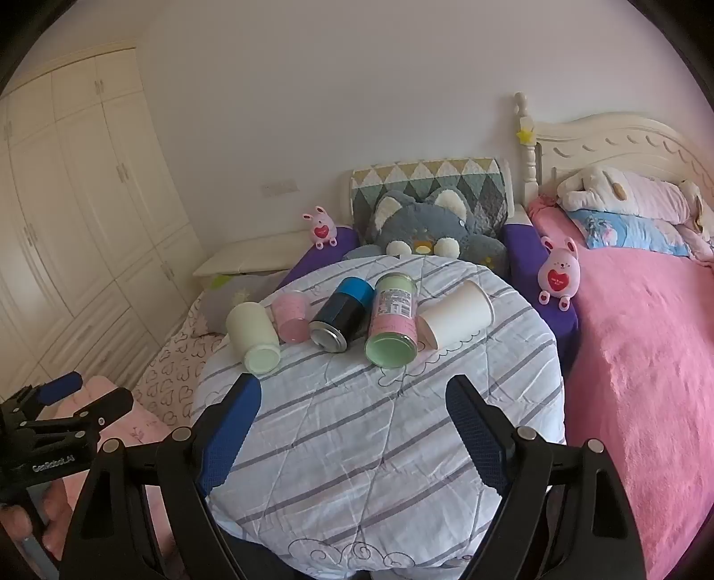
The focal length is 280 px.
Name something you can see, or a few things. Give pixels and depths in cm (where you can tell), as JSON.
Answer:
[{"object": "white paper cup", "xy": [456, 320], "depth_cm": 33.4}, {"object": "striped quilt", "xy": [357, 445], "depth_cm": 27.9}, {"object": "small pink cup", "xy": [290, 316], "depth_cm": 42.2}, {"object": "pale green cup", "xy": [252, 335], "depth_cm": 39.0}, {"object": "wardrobe", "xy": [67, 222]}, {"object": "grey plush cat", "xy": [423, 226], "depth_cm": 95.9}]

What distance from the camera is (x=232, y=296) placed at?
125.0 centimetres

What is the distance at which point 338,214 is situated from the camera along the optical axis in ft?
4.140

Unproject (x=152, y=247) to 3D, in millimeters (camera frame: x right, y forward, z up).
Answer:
(-1432, 1571, 416)

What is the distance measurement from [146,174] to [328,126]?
1.396 m

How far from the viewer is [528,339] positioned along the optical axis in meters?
0.326

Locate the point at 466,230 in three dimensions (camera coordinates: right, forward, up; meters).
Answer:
(0.421, 0.934, 0.278)

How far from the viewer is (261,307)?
0.448 meters

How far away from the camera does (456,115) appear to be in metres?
0.923

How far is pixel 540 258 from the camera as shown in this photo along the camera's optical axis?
2.222 ft

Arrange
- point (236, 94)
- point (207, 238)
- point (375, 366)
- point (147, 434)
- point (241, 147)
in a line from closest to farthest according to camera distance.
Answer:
point (375, 366)
point (147, 434)
point (236, 94)
point (241, 147)
point (207, 238)

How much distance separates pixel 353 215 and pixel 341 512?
3.746ft

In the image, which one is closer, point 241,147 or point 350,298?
point 350,298

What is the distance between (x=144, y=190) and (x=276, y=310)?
187.5cm

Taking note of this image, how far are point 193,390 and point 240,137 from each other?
1.387 m

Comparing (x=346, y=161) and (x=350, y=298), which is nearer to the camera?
(x=350, y=298)

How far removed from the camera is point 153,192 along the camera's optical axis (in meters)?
1.500

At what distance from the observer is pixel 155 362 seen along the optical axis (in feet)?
4.046
